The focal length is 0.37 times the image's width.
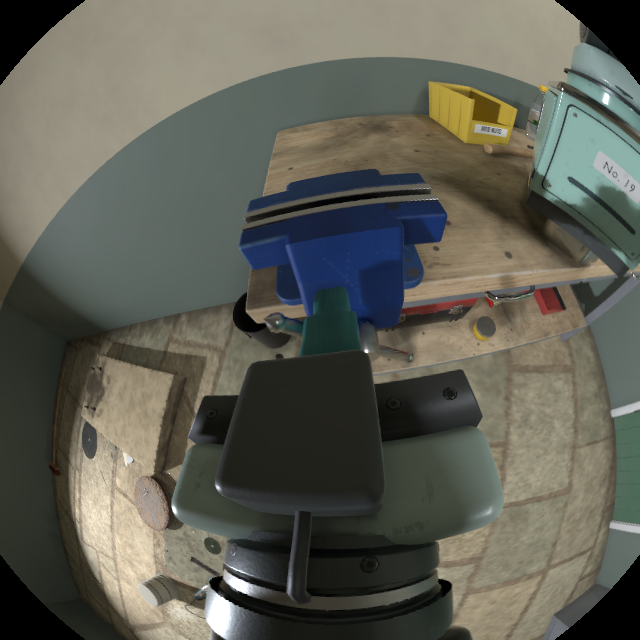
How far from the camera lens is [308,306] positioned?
0.173 meters

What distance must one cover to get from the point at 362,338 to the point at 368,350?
10mm

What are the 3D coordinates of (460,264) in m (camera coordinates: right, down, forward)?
(0.172, -0.068, 0.252)

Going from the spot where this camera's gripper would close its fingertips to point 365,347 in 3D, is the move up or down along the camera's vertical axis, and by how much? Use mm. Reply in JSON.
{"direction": "down", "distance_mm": 29}

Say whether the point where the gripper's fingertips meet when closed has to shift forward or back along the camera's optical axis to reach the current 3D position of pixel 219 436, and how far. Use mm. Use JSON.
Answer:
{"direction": "back", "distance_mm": 92}

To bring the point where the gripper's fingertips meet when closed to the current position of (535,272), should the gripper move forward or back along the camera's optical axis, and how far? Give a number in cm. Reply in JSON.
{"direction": "forward", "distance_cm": 7.0}

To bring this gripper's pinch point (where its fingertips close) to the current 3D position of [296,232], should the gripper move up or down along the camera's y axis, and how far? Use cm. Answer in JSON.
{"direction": "up", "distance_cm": 4.6}

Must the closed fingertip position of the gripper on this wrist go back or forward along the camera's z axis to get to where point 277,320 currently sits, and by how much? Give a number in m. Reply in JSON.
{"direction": "back", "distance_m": 0.022}

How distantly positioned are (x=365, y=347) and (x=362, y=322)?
0.020 meters

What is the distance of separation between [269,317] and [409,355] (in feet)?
0.497

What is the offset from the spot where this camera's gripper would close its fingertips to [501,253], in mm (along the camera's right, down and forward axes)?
(234, -80, 90)

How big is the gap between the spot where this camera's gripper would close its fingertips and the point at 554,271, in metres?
0.342

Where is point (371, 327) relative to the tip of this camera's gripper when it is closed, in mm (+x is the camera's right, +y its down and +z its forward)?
(30, 15, 22)

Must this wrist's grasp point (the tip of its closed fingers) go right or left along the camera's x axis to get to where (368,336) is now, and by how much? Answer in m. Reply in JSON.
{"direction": "right", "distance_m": 0.027}

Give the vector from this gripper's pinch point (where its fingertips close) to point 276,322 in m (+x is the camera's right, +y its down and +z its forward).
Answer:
(-0.034, 0.011, -0.022)

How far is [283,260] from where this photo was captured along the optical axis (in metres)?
0.164

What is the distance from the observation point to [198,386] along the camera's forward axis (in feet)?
4.055

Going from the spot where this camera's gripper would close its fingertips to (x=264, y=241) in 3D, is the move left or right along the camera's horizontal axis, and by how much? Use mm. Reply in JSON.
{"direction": "left", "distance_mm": 45}

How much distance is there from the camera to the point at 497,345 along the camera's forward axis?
0.791 meters

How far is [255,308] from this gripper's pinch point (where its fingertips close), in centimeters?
14.9
